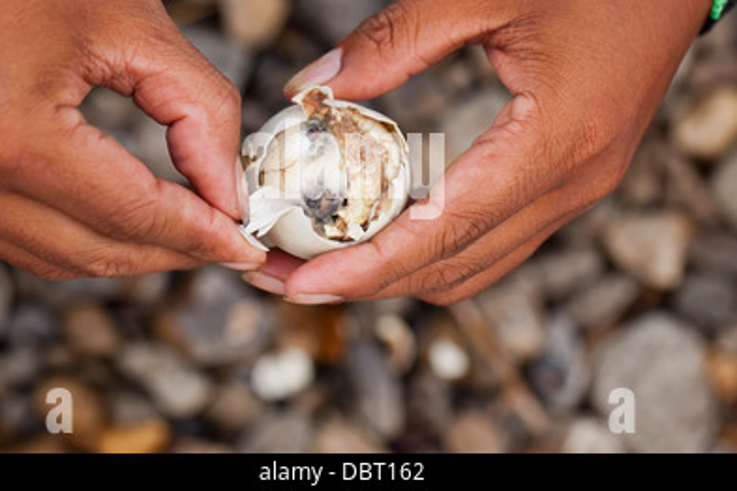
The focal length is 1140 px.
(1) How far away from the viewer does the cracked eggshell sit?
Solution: 11.9 inches
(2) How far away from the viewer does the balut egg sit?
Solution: 11.9 inches
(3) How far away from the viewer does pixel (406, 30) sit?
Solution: 11.9 inches
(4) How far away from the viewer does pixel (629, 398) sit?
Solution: 17.0 inches
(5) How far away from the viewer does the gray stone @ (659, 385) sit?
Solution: 17.0 inches
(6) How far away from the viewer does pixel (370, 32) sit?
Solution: 12.0 inches
